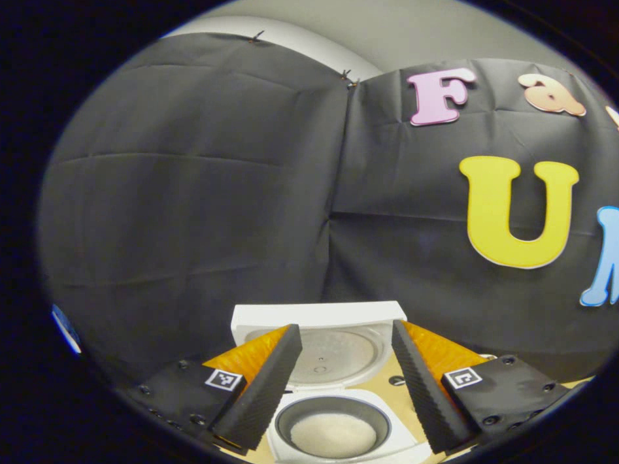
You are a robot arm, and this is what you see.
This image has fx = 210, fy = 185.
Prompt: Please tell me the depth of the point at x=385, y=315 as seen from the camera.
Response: 25.7 cm

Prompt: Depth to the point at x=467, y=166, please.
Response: 45.6 cm

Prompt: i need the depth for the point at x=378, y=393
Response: 44.8 cm

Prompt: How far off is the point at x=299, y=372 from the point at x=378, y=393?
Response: 41.0 cm

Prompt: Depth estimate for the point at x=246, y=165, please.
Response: 67.7 cm

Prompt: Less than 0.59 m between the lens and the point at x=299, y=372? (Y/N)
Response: Y

